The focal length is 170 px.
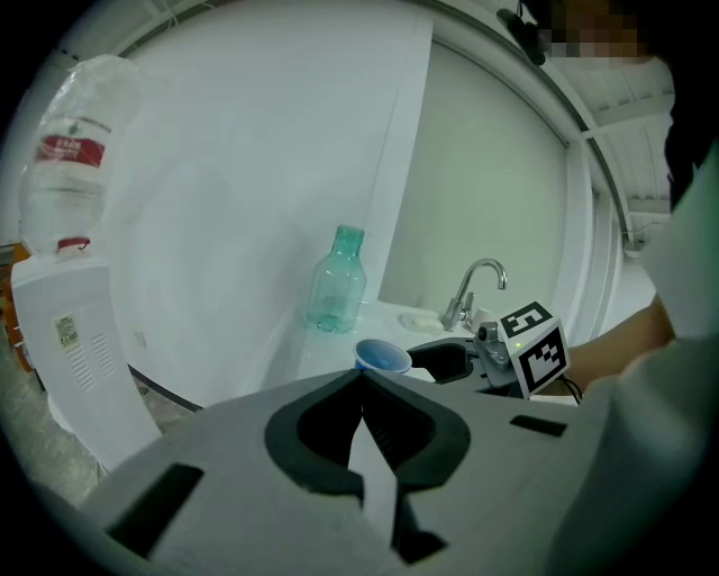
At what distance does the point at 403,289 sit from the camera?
0.676m

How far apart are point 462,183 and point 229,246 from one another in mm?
924

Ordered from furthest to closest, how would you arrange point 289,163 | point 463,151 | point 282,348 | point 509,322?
point 463,151, point 289,163, point 282,348, point 509,322

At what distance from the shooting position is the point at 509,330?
150 mm

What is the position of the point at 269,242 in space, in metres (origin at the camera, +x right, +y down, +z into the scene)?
(-0.276, -0.135, 0.468)

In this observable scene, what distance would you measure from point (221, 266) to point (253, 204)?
0.680ft

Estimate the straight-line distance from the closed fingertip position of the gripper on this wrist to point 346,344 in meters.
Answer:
0.250

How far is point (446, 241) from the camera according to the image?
0.661 metres

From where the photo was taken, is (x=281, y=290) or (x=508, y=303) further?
(x=508, y=303)

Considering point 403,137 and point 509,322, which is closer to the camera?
point 509,322

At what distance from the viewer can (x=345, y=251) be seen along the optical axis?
0.365 m

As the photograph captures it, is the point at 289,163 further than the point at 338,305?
Yes

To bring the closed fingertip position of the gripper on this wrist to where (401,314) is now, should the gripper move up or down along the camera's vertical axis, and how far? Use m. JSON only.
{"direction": "down", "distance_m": 0.034}

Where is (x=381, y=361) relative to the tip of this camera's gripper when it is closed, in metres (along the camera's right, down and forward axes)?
(0.021, 0.049, 0.108)

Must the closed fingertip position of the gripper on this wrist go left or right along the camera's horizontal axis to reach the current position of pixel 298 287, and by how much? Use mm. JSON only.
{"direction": "left", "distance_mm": 199}

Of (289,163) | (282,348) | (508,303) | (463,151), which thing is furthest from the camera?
(508,303)

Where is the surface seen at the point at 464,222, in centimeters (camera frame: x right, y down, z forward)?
(46.3, -28.7, 65.5)

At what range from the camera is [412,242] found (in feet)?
2.106

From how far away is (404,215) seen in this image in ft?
2.022

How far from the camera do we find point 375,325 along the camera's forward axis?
1.543 ft

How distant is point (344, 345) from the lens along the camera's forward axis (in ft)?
1.125

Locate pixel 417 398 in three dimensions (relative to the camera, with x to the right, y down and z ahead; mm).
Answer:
(25, 48, 63)

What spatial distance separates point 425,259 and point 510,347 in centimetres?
56.5

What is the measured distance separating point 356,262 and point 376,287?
17.1cm

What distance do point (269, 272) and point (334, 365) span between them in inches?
14.42

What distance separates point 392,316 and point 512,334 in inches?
14.98

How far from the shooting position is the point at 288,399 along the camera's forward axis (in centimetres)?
6.0
